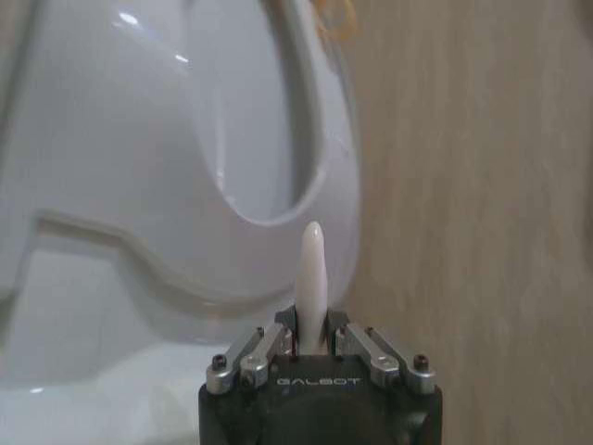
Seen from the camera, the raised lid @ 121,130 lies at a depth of 21.9 cm.
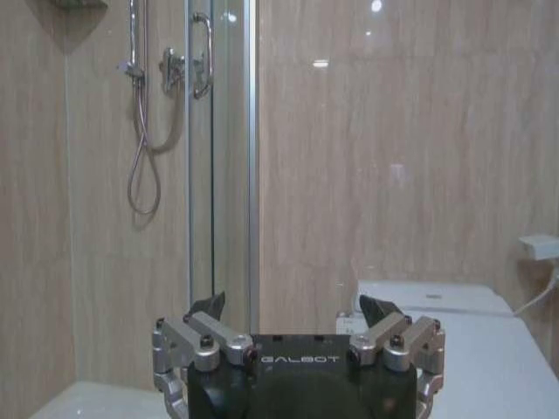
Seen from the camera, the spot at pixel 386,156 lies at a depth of 106.6 cm.
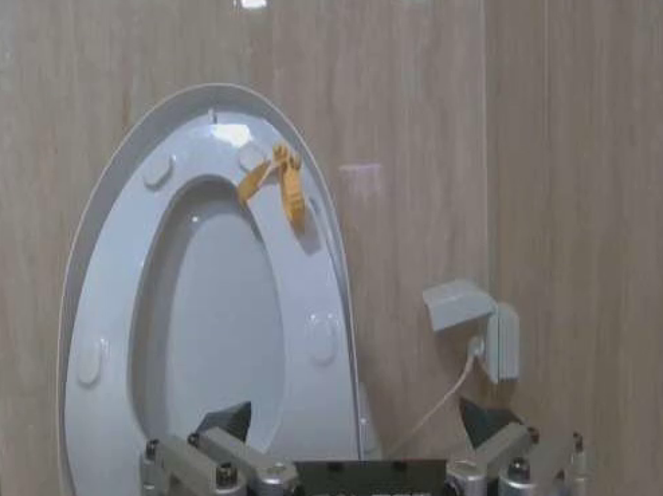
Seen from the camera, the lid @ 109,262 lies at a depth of 57.7 cm.
